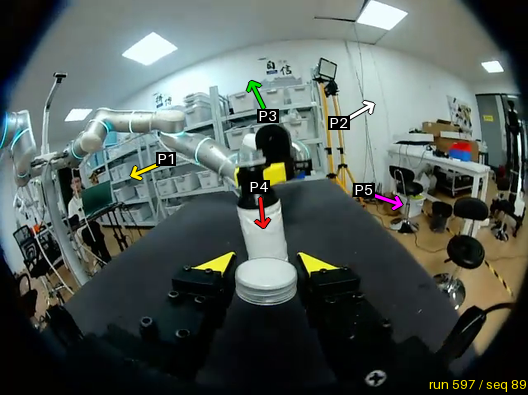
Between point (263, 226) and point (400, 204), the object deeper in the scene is point (400, 204).
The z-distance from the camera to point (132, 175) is 2.11 meters.
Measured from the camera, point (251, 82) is 2.09 meters away.
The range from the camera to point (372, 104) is 1.95 meters.
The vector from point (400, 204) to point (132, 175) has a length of 3.78 meters.
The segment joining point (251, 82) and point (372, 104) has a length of 1.77 meters.
